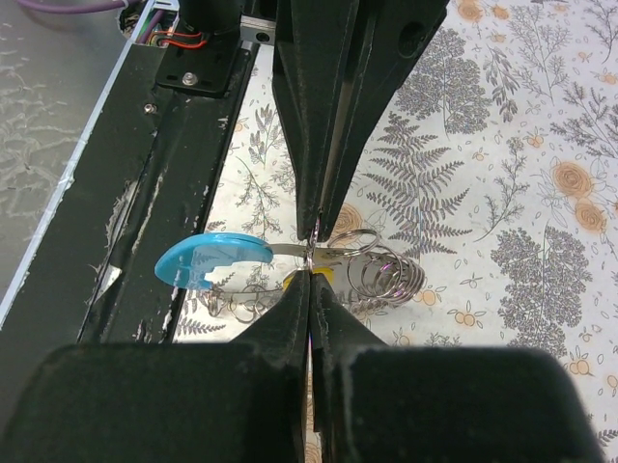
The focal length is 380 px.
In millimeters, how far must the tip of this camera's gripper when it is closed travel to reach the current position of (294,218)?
184

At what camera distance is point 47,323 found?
281 millimetres

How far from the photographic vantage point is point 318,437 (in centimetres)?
6.7

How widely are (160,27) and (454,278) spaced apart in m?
0.400

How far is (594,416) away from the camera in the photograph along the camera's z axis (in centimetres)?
28.4

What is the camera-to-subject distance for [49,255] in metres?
0.300

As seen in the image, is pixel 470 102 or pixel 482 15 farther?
pixel 482 15

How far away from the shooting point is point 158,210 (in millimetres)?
324

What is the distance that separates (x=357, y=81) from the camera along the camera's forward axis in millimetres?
121

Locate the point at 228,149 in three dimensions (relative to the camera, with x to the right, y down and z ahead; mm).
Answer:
(-79, -81, 353)

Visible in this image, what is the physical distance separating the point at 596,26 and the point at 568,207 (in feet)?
0.877

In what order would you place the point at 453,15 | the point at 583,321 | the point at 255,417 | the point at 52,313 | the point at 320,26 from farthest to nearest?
the point at 453,15 → the point at 583,321 → the point at 52,313 → the point at 320,26 → the point at 255,417

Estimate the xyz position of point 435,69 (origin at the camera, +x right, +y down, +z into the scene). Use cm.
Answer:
(13.3, -18.1, 40.8)

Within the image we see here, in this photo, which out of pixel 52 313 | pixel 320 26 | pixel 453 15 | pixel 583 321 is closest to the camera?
pixel 320 26

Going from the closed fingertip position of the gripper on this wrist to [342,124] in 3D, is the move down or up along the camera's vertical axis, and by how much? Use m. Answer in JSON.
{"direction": "up", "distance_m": 0.057}

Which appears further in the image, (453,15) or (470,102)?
(453,15)

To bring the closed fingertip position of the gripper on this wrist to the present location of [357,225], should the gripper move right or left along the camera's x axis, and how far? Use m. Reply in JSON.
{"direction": "right", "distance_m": 0.040}

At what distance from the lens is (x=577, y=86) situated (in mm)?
412

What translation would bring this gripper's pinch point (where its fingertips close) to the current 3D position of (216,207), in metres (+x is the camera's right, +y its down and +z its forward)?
(-0.083, -0.043, 0.180)

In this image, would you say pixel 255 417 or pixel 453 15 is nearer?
pixel 255 417

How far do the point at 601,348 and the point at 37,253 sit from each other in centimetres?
46.3

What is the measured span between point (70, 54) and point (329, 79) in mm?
387

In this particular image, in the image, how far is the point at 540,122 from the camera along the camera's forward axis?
38.9 centimetres

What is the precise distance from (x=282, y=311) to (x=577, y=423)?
78 mm

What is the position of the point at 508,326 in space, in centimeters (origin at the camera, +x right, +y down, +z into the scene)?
(16.0, 7.4, 30.6)

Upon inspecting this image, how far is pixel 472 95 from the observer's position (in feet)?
1.303

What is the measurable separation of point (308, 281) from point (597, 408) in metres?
0.292
